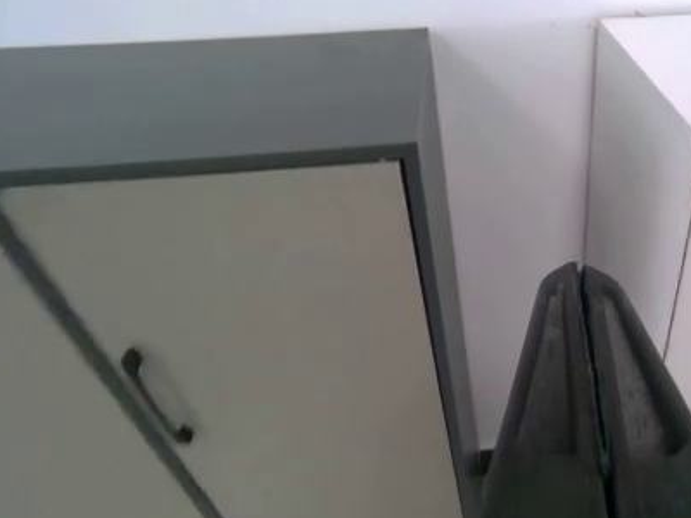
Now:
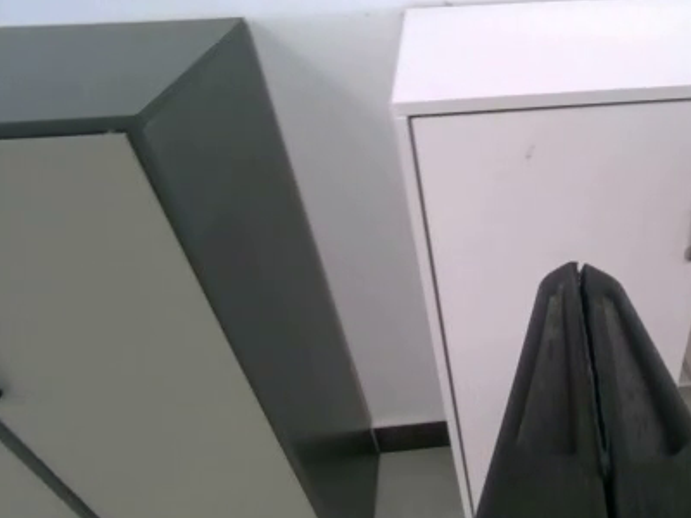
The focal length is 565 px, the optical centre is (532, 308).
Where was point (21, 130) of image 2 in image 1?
[291, 158]
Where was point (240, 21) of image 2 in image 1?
[426, 32]
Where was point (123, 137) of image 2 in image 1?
[396, 165]
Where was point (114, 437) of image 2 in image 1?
[291, 480]
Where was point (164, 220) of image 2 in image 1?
[415, 254]
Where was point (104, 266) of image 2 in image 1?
[336, 304]
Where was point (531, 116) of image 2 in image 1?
out of view
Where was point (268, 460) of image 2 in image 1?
[442, 501]
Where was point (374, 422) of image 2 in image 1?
[481, 445]
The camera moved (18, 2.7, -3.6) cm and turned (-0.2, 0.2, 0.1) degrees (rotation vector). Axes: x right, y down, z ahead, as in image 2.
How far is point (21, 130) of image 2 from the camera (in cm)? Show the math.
Match in image 1: (291, 158)
Lens distortion: small
Without the rotation = (291, 158) rotated by (0.2, -0.2, -0.1) degrees = (288, 156)
Shift in x = 288 − 21 = 267 px
Pixels from centre = 288 − 532 = -244 px
Depth = (focal length × move right − pixels from centre × move ahead) ÷ shift = (565 × 18 − (-244) × (-3.6)) ÷ 267 = (10170 − 878.4) ÷ 267 = 9291.6 ÷ 267 = 34.8 cm
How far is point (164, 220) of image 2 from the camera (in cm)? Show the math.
Match in image 1: (415, 254)
Lens distortion: small
Without the rotation = (415, 254) rotated by (0.2, -0.2, -0.1) degrees = (413, 252)
Shift in x = 413 − 164 = 249 px
Pixels from centre = 413 − 532 = -119 px
Depth = (focal length × move right − pixels from centre × move ahead) ÷ shift = (565 × 18 − (-119) × (-3.6)) ÷ 249 = (10170 − 428.4) ÷ 249 = 9741.6 ÷ 249 = 39.1 cm
